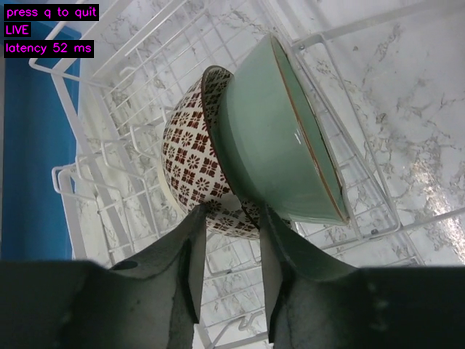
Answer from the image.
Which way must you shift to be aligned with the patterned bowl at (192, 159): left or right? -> left
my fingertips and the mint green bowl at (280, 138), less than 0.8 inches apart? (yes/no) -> no
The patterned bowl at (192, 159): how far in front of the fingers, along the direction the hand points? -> 0.8 inches
